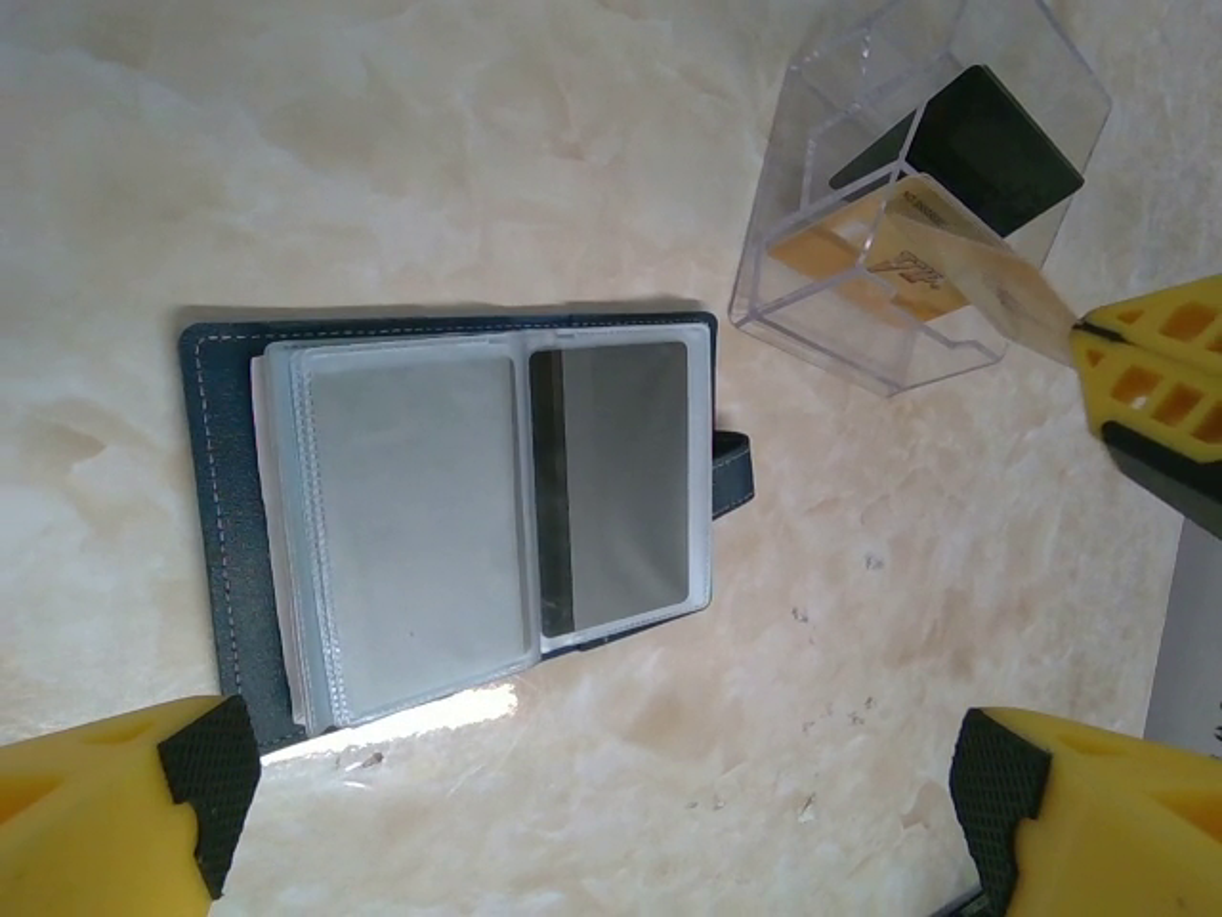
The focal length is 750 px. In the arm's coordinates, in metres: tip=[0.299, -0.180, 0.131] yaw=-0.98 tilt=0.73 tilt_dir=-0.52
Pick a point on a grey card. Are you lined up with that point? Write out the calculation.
Grey card: pixel (621, 480)
Spot straight below the gripper: (321, 557)
Offset right in the image: about 0.090 m
Offset up in the image: about 0.010 m
Image right, in the arm's axes = (cos(yaw), sin(yaw)) = (cos(-0.98), sin(-0.98)) = (0.557, -0.830)
Image up, in the arm's axes = (-sin(yaw), cos(yaw)) = (0.830, 0.557)
Move = offset right * image right + offset up * image up = 0.090 * (0.557, -0.830) + 0.010 * (0.830, 0.557) = (0.058, -0.069) m
Target = tip + move = (0.299, -0.180) + (0.058, -0.069) = (0.357, -0.249) m
Length of the move = sqrt(0.058^2 + (-0.069)^2) = 0.090 m
Lined up (within 0.02 m)? 0.090 >= 0.02, so no
